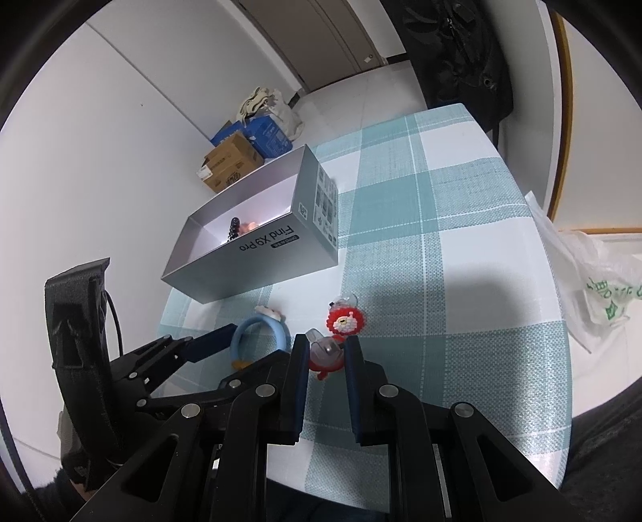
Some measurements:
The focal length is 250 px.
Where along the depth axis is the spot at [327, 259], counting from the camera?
Relative to the camera, the spot at [327, 259] sits at a depth of 18.7 centimeters.
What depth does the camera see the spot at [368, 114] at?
Measured from the camera, the spot at [368, 114] is 117.2 centimeters away.
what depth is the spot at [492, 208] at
Along the camera's viewing axis, the spot at [492, 208] is 14.4 centimeters out.
